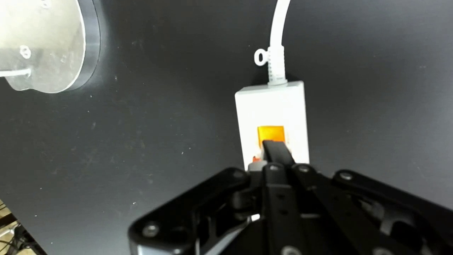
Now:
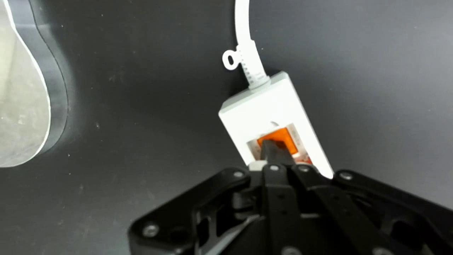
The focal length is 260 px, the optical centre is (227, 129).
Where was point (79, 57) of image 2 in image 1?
[114, 21]
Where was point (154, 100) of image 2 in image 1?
[160, 68]
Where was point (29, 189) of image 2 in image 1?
[58, 116]
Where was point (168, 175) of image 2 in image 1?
[158, 131]
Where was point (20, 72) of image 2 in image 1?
[70, 23]
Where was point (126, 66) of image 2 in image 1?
[146, 36]
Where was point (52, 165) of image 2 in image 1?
[77, 101]
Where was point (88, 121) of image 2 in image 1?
[110, 72]
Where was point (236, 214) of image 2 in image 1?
on the gripper
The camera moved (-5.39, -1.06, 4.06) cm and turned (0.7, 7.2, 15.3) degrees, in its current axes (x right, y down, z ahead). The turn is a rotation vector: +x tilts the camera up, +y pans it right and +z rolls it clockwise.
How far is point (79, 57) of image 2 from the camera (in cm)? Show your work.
In image 1: (114, 21)
Lens distortion: small
Without the rotation = (114, 21) rotated by (-0.7, -7.2, -15.3) degrees = (47, 57)
Parallax in x = 47 - 79 = -32 px
Pixels from centre = 47 - 227 = -180 px
Depth = (focal length * move right - pixels from centre * move ahead) / parallax = (260 * (-5.39) - (-180) * 4.06) / (-32) = (-1401.4 - (-730.8)) / (-32) = -670.6 / (-32) = 21.0 cm
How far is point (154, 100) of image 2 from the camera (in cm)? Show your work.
In image 1: (160, 68)
Lens distortion: small
Without the rotation = (160, 68) rotated by (-0.7, -7.2, -15.3) degrees = (110, 94)
Parallax in x = 110 - 154 = -44 px
Pixels from centre = 110 - 227 = -117 px
Depth = (focal length * move right - pixels from centre * move ahead) / parallax = (260 * (-5.39) - (-117) * 4.06) / (-44) = (-1401.4 - (-475.02)) / (-44) = -926.38 / (-44) = 21.1 cm
